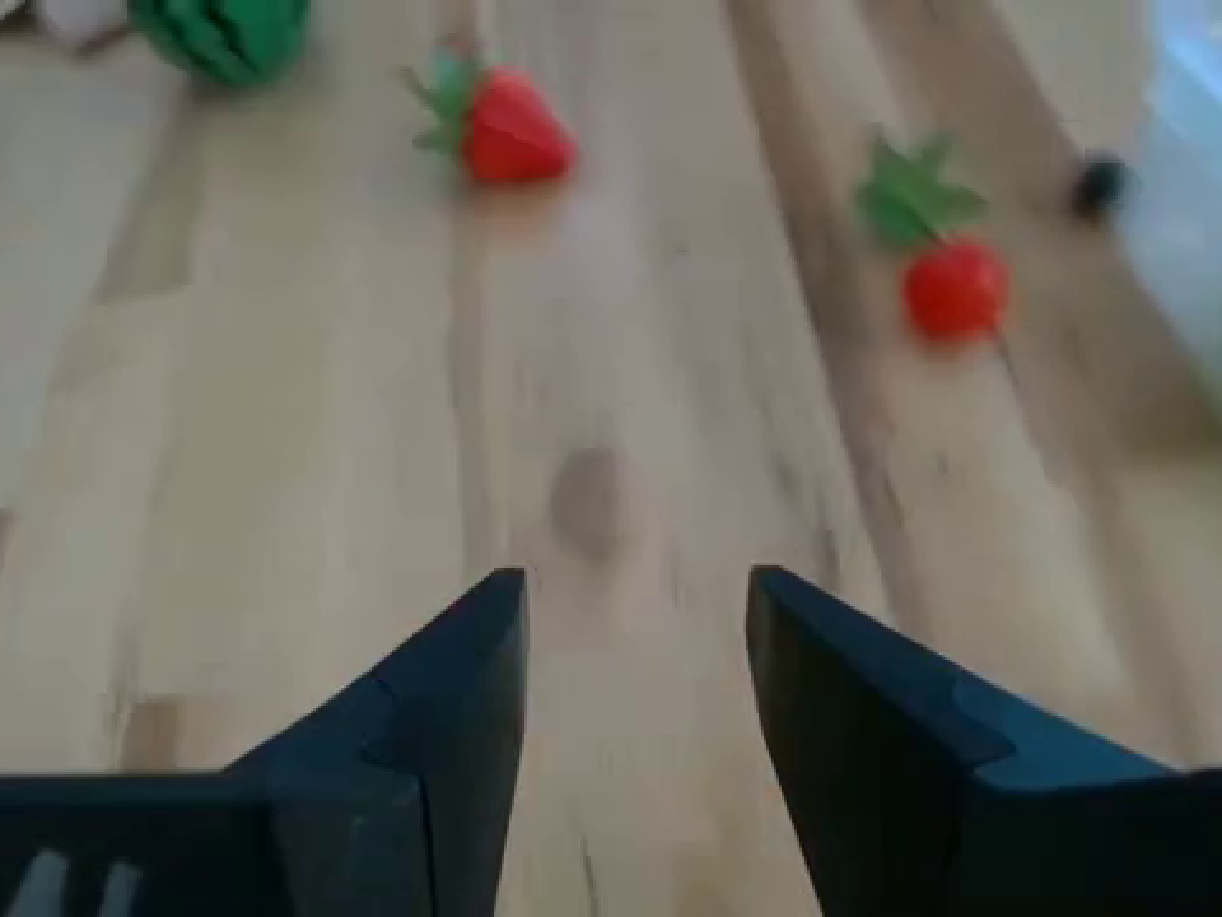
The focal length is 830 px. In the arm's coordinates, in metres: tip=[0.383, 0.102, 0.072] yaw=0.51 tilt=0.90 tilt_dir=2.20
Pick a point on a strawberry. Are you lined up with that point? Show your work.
Strawberry: at (512, 128)
Where the gripper would land, going straight down: (669, 739)
Gap right in the image ≈ -0.034 m
Gap up in the image ≈ 0.170 m
Image right, in the arm's axes = (cos(yaw), sin(yaw)) = (cos(0.51), sin(0.51)) = (0.873, 0.488)
Image up, in the arm's axes = (-sin(yaw), cos(yaw)) = (-0.488, 0.873)
Move = gap right * image right + gap up * image up = -0.034 * (0.873, 0.488) + 0.170 * (-0.488, 0.873) = (-0.113, 0.132) m
Target = tip + move = (0.383, 0.102) + (-0.113, 0.132) = (0.270, 0.234) m
Length of the move = sqrt((-0.113)^2 + 0.132^2) = 0.174 m
Lined up (within 0.02 m)? 0.174 >= 0.02, so no
